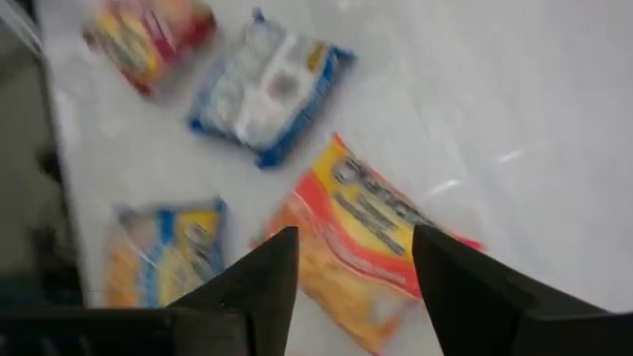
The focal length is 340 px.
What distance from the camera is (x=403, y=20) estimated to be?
0.318 meters

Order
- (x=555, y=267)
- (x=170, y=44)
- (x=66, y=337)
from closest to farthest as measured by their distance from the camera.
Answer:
(x=66, y=337) < (x=555, y=267) < (x=170, y=44)

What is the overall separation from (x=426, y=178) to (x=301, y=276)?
0.428ft

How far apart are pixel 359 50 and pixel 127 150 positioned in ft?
0.869

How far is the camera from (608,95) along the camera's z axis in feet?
0.830

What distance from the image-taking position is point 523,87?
27.3cm

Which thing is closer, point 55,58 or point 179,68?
point 179,68

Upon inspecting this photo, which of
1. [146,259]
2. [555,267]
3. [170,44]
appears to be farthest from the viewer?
[170,44]

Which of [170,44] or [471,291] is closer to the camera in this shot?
[471,291]

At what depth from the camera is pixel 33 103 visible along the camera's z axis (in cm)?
43.6

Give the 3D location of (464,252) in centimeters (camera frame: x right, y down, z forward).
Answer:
(3.6, 1.8, 8.2)

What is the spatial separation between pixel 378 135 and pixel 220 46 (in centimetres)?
19.6

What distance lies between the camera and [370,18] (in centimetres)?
32.9

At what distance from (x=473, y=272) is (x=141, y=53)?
378mm

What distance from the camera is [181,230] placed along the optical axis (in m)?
0.290

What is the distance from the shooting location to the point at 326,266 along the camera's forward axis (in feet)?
0.839

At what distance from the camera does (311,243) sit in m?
0.263

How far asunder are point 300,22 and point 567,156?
0.885 feet

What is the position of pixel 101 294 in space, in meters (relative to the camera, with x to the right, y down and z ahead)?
(-0.214, 0.116, 0.338)

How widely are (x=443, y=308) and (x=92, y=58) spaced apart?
47.9 cm

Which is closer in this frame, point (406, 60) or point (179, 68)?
point (406, 60)

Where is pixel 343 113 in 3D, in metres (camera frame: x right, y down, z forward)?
(0.025, -0.060, 0.318)

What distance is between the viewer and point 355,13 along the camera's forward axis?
0.335m
